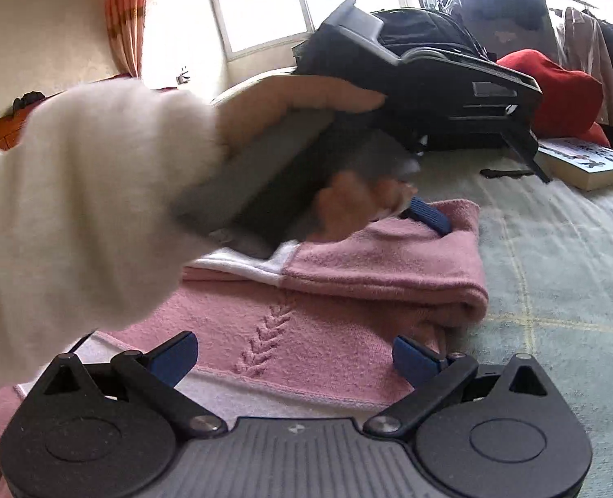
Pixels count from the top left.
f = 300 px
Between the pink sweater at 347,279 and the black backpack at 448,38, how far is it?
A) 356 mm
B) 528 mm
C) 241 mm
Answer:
B)
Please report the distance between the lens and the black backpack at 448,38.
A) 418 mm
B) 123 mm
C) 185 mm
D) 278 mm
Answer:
A)
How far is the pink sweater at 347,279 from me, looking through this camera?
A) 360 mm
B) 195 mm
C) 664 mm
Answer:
B)
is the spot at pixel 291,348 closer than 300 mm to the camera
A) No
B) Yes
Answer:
B)
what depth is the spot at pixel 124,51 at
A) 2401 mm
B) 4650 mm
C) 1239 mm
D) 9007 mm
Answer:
C)
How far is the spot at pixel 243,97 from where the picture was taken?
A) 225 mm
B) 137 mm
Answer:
B)
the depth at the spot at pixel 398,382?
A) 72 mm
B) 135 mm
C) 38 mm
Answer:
B)
